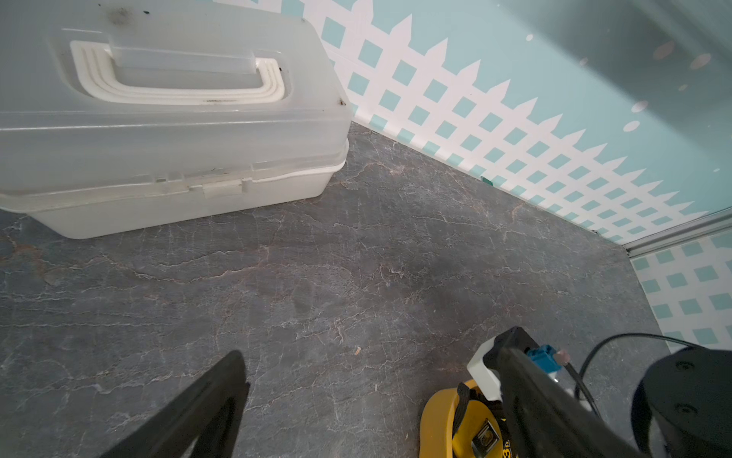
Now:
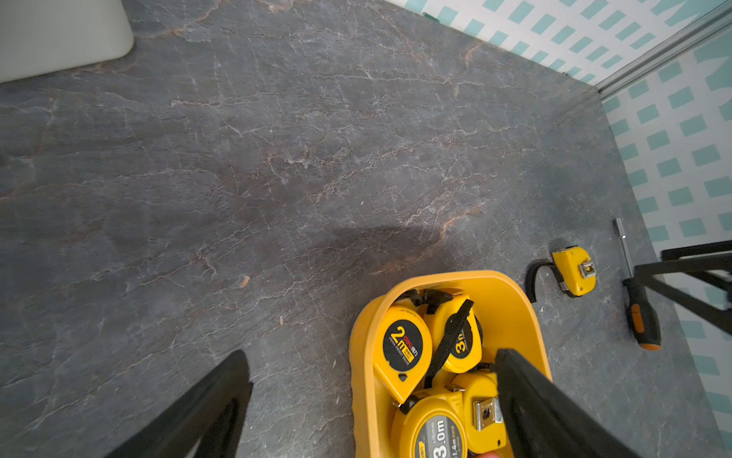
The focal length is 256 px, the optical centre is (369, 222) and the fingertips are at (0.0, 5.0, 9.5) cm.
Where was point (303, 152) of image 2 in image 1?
[400, 266]
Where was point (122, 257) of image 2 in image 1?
[297, 316]
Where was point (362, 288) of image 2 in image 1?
[430, 379]
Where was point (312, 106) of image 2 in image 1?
[408, 236]
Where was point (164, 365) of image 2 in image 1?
[306, 397]
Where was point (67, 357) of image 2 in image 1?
[262, 373]
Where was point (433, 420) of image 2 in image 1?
out of view
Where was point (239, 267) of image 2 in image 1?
[356, 340]
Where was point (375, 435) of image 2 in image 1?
out of view
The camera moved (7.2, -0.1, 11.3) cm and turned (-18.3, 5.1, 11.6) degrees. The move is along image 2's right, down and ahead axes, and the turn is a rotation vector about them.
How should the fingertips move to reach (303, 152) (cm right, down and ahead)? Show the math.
In image 1: (400, 266)
Lens distortion: small
Without the rotation = (400, 266) rotated by (18.3, -5.1, -11.6) degrees = (377, 179)
Parallax in x = 377 - 303 = 74 px
Pixels from centre = 377 - 369 = 8 px
Depth = (focal length * move right - pixels from centre * move ahead) / parallax = (256 * 7.2 - 8 * 11.3) / 74 = (1843.2 - 90.4) / 74 = 1752.8 / 74 = 23.7 cm
Right of the camera ≈ -6.1 cm
Down from the camera ≈ -6.0 cm
From the fingertips = (right, down, depth) - fingertips = (-6.1, -6.0, 23.7) - (0.0, 5.0, 9.5) = (-6.1, -11.0, 14.2) cm
Between the fingers? no
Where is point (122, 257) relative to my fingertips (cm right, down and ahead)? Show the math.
In image 1: (297, 316)
Lens distortion: small
Without the rotation = (297, 316) rotated by (18.3, -5.1, -11.6) degrees = (289, 246)
Parallax in x = 289 - 122 = 167 px
Pixels from centre = 289 - 369 = -80 px
Depth = (focal length * move right - pixels from centre * move ahead) / parallax = (256 * 7.2 - (-80) * 11.3) / 167 = (1843.2 - (-904)) / 167 = 2747.2 / 167 = 16.5 cm
Right of the camera ≈ -16.0 cm
Down from the camera ≈ 2.1 cm
From the fingertips = (right, down, depth) - fingertips = (-16.0, 2.1, 16.5) - (0.0, 5.0, 9.5) = (-16.0, -2.9, 7.0) cm
Between the fingers? no
